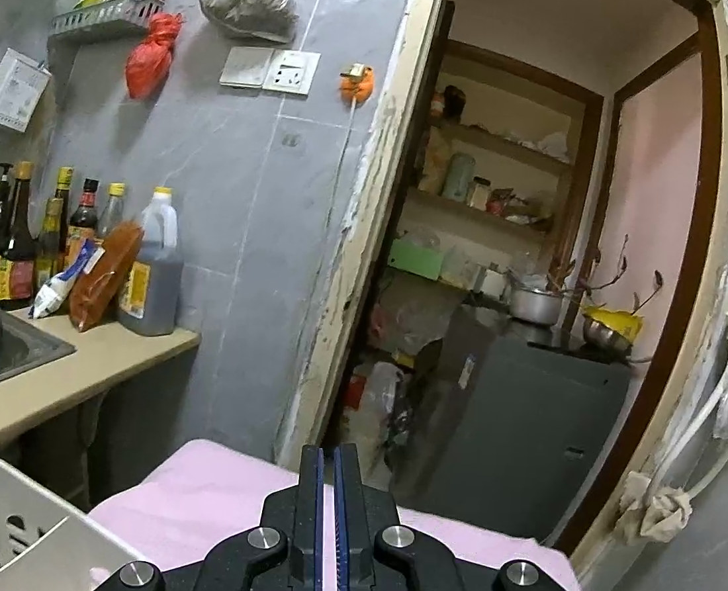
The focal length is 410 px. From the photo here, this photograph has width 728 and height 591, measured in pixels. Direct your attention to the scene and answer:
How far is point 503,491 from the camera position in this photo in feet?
3.429

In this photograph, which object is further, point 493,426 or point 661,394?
point 493,426

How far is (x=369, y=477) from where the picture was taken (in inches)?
64.51

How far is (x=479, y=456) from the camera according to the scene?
3.391 feet

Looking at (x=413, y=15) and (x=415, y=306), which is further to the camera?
(x=415, y=306)

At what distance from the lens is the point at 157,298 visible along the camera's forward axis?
616 millimetres

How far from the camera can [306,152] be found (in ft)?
2.135

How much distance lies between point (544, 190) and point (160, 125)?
1790 mm

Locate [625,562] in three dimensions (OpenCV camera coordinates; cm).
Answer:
(62.6, 56.6, 63.3)

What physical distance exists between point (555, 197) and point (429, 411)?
127.3cm

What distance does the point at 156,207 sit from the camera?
2.019 feet

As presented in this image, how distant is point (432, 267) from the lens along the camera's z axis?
1.805 metres

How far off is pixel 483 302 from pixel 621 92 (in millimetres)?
1281

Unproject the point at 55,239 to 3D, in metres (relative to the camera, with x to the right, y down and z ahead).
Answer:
(-0.587, -0.134, 0.621)

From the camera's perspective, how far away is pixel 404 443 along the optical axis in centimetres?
160.3

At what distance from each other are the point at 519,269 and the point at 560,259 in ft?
0.718

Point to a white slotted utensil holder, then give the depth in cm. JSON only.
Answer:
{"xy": [6, 521], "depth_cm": 11.6}

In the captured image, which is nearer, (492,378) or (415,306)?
(492,378)
